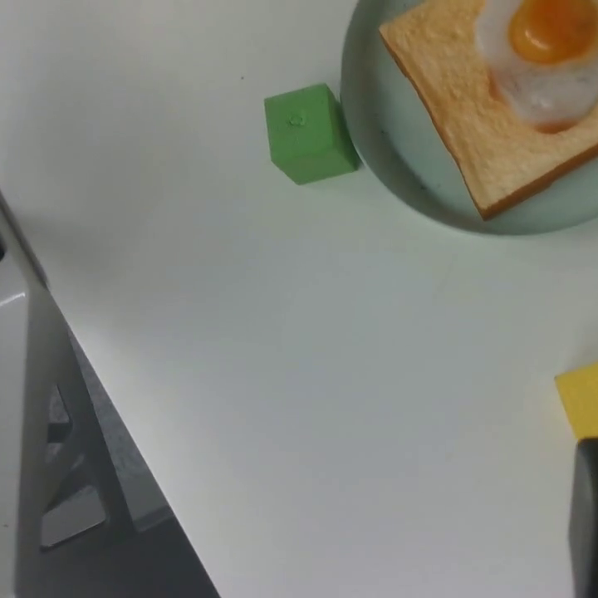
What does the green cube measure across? 3.9 cm
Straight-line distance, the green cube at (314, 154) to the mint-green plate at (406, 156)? 4.9 cm
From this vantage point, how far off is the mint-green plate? 39.1 cm
